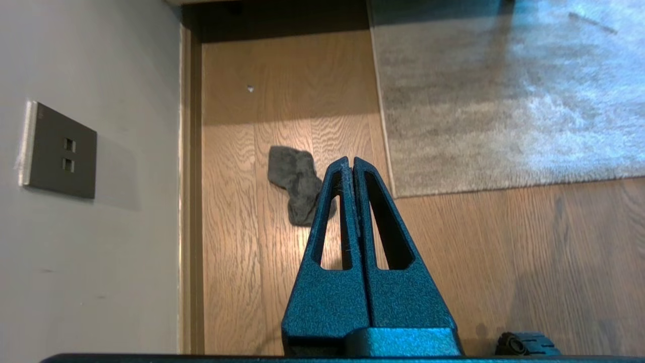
Operator: At what distance from the camera does point (156, 130) appear in mm? Tell me briefly.
Robot: Maybe 561 millimetres.
Operator: Tell me the distance from the camera to point (440, 160). (in mm) Tell me briefly.
Robot: Estimated at 698 millimetres.
Operator: How far does the camera sit from point (392, 113) in mm? Answer in a sentence.
Robot: I'd estimate 721 millimetres.
